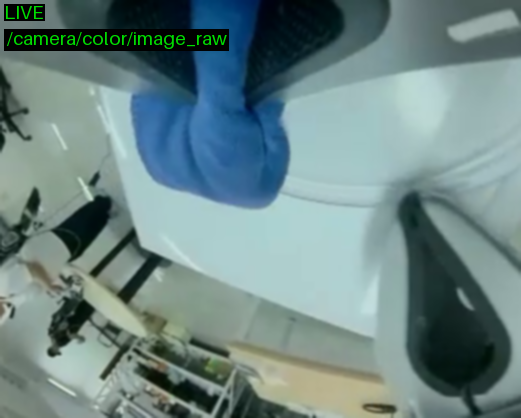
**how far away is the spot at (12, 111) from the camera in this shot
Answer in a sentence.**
Relative to the camera, the spot at (12, 111) sits at a depth of 1.73 m.

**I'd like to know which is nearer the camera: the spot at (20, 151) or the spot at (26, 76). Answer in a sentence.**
Out of the spot at (20, 151) and the spot at (26, 76), closest to the camera is the spot at (26, 76).

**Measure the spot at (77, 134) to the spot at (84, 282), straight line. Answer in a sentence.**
distance from the spot at (77, 134) to the spot at (84, 282) is roughly 1.29 m

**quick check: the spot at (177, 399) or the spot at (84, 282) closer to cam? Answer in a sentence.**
Between the spot at (84, 282) and the spot at (177, 399), the nearer to the camera turns out to be the spot at (84, 282).

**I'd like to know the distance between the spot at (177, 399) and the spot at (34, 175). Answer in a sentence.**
In the real scene, the spot at (177, 399) and the spot at (34, 175) are separated by 3.68 m, point to point.

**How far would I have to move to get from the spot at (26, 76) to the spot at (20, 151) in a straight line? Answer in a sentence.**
The spot at (20, 151) lies at a distance from the spot at (26, 76) of about 1.31 m.

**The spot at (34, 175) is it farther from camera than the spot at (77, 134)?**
yes

